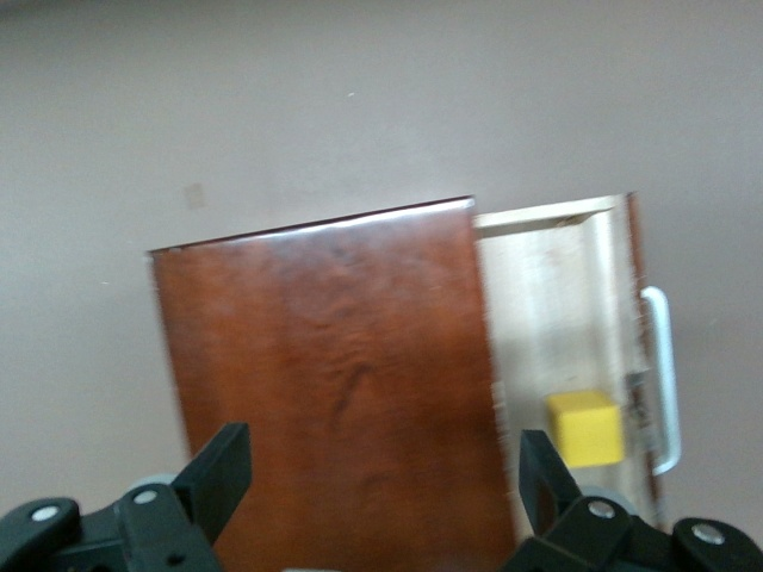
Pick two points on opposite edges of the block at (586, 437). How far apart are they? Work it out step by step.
Physical span ≈ 6.4 cm
Opposite edges: (581, 391), (589, 466)
Span in the image = sqrt((589 - 581)^2 + (466 - 391)^2) = 75 px
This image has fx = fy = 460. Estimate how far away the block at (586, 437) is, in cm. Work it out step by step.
Distance = focal length * physical span / span in the image = 460 * 6.4 / 75 = 39.3 cm
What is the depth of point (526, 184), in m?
0.53
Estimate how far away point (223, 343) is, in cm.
36.4
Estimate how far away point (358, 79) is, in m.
0.53
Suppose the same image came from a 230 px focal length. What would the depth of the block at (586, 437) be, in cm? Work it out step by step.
Distance = focal length * physical span / span in the image = 230 * 6.4 / 75 = 19.6 cm
